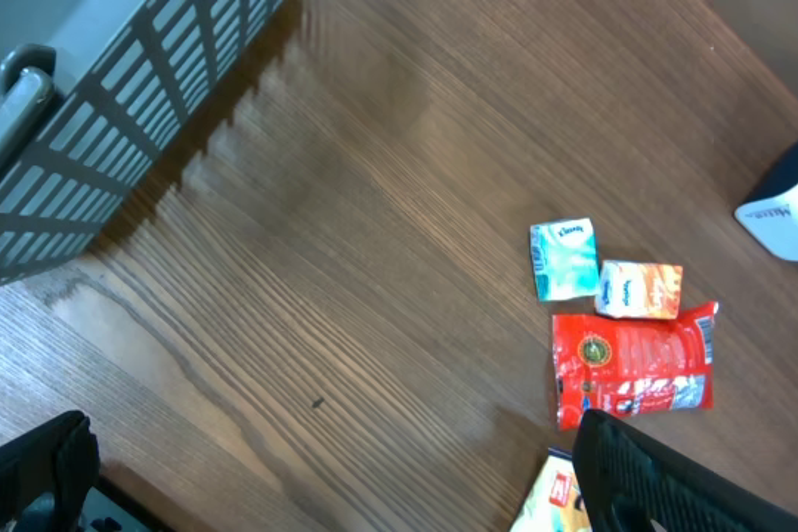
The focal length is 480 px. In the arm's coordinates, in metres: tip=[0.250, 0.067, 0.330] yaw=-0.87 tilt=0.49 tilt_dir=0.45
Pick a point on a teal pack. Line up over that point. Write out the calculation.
Teal pack: at (560, 238)
Where the gripper would land: (286, 309)
Error right in the image ≈ 0.247 m
Error up in the image ≈ 0.066 m
Image right, in the arm's axes = (cos(yaw), sin(yaw)) = (cos(-0.87), sin(-0.87)) = (0.645, -0.764)
Image up, in the arm's axes = (-sin(yaw), cos(yaw)) = (0.764, 0.645)
Move = error right × image right + error up × image up = 0.247 × (0.645, -0.764) + 0.066 × (0.764, 0.645) = (0.210, -0.146) m
New position = tip + move = (0.250, 0.067) + (0.210, -0.146) = (0.460, -0.079) m
Length of the move = √(0.210² + (-0.146)²) = 0.256 m
Lined up to begin with (within 0.02 m)? 0.256 ≥ 0.02, so no
